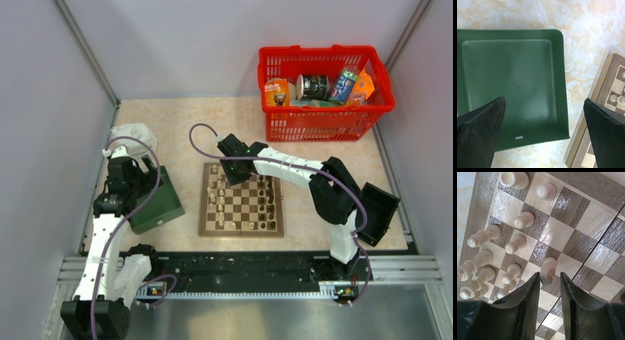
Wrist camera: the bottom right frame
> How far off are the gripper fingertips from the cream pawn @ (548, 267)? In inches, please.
0.5
